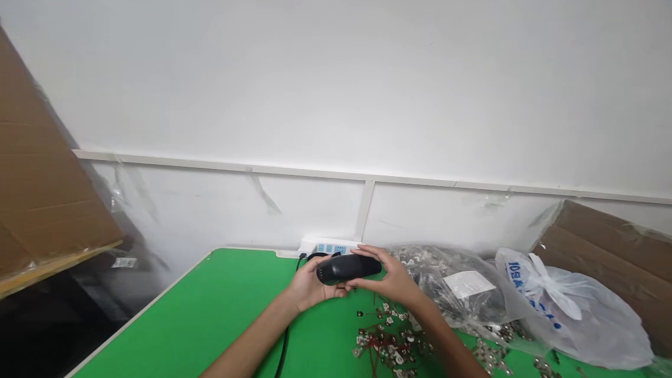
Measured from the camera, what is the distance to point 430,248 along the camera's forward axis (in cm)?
51.0

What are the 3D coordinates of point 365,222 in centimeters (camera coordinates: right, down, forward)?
(9.0, 13.4, 54.1)

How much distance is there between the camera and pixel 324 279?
1.082 ft

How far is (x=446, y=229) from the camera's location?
1.779 feet

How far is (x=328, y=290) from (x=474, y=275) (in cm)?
34.6

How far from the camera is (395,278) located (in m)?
0.313

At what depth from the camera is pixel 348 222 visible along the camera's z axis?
543 millimetres

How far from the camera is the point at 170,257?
0.715 m

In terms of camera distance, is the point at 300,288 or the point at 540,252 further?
the point at 540,252

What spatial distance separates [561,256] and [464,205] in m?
0.385

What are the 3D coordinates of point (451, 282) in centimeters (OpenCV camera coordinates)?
(27.6, 29.7, 39.8)

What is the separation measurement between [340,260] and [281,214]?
10.91 inches

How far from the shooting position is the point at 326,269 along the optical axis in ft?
1.093

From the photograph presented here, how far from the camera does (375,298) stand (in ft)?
1.368

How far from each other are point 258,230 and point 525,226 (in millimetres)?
856

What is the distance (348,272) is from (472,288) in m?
0.304

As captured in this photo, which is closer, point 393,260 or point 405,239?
point 393,260

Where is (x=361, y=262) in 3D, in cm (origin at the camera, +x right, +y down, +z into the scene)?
(5.2, 19.4, 35.4)

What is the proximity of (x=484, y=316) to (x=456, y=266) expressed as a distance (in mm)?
133

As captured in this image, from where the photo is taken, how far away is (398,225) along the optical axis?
54.3 cm
